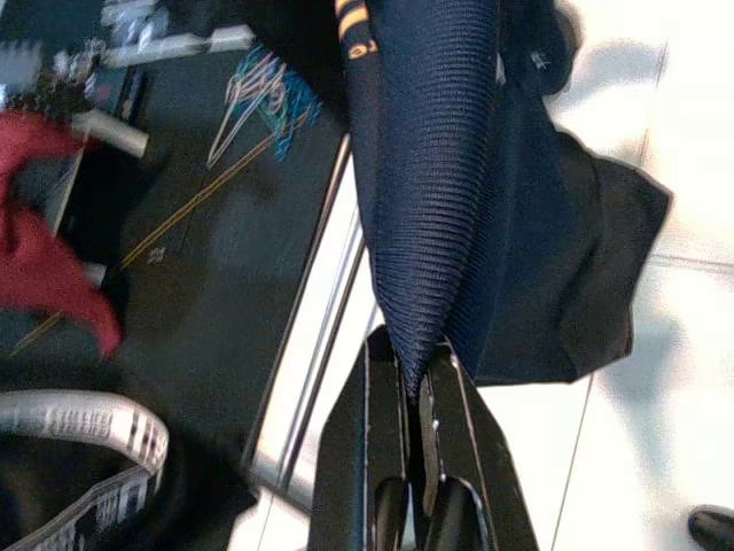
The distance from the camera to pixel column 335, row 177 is 1.11m.
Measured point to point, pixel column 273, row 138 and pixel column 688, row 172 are 0.94m apart.
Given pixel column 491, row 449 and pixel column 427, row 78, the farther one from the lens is pixel column 427, row 78.
